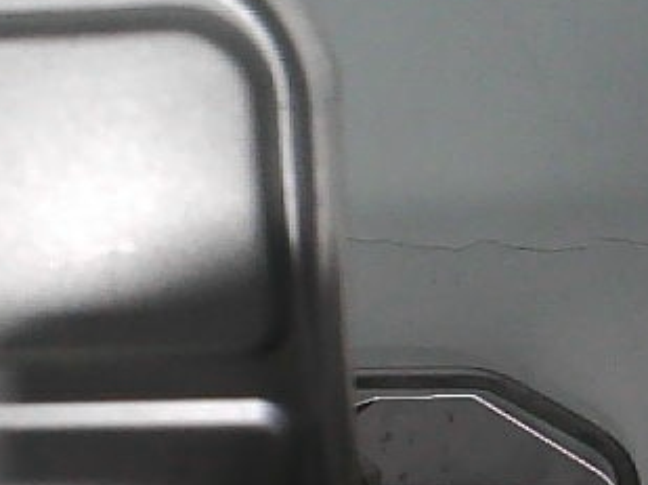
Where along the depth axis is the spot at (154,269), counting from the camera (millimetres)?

126

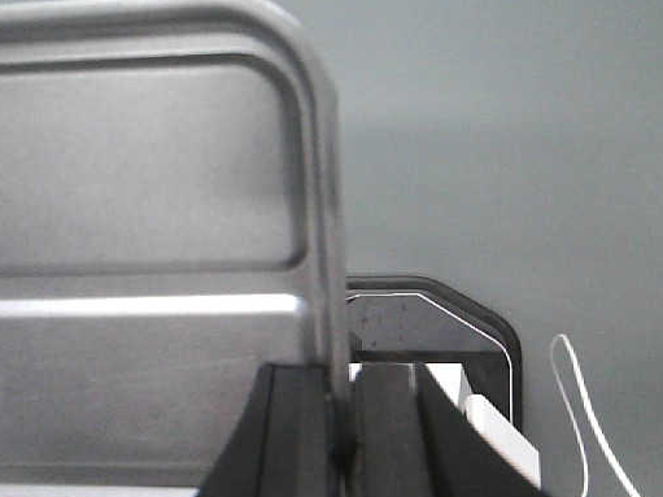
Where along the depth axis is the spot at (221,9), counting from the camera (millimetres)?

113

